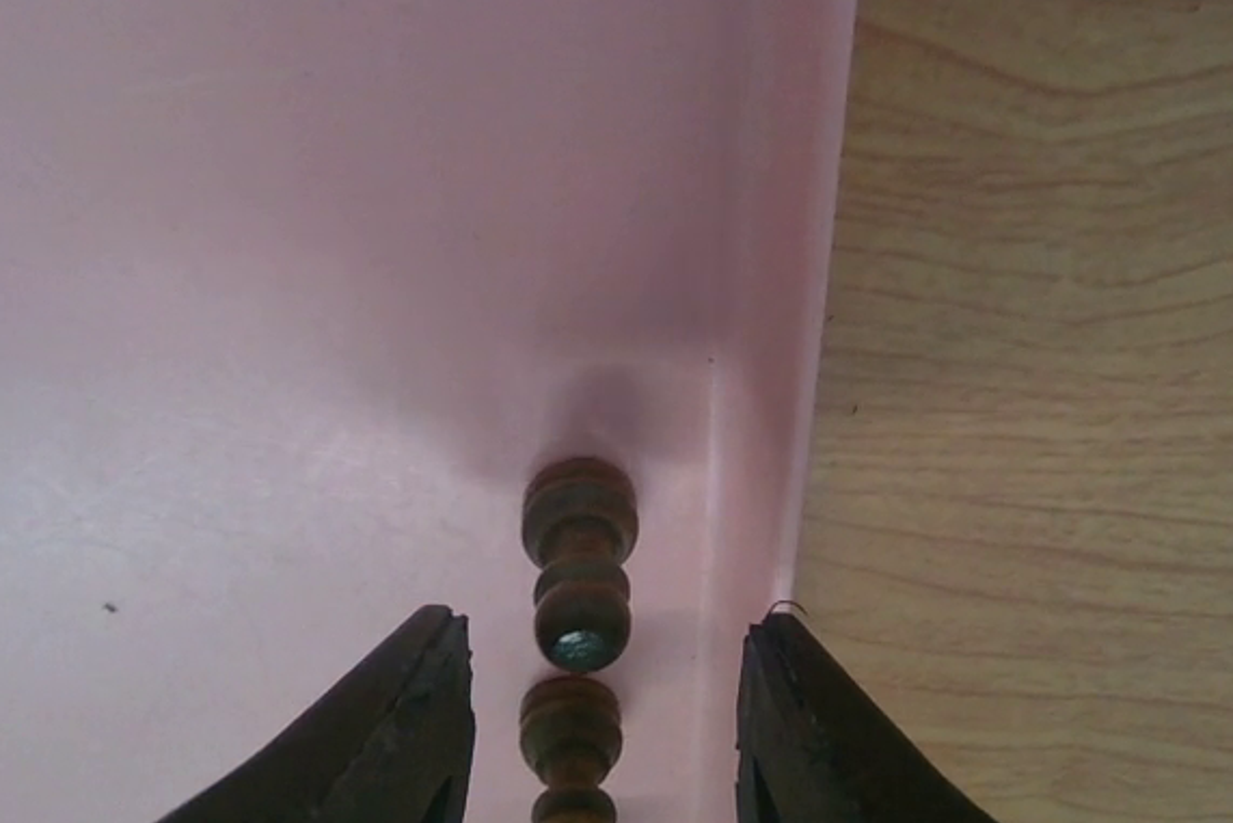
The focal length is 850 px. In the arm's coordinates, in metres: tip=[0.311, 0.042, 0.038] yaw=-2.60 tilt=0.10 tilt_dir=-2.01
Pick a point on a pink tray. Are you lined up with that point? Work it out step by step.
Pink tray: pixel (368, 178)
Spot straight below the gripper: (615, 657)
Gap right in the picture ≈ -0.027 m
Gap up in the picture ≈ 0.050 m
Picture right, in the arm's axes = (cos(yaw), sin(yaw)) = (cos(-2.60), sin(-2.60)) = (-0.857, -0.516)
Picture up, in the arm's axes = (-sin(yaw), cos(yaw)) = (0.516, -0.857)
Move = gap right * picture right + gap up * picture up = -0.027 * (-0.857, -0.516) + 0.050 * (0.516, -0.857) = (0.049, -0.029) m
New position = tip + move = (0.311, 0.042) + (0.049, -0.029) = (0.360, 0.013) m
Length of the move = sqrt(0.049^2 + (-0.029)^2) = 0.057 m
Lined up (within 0.02 m)? 0.057 >= 0.02, so no
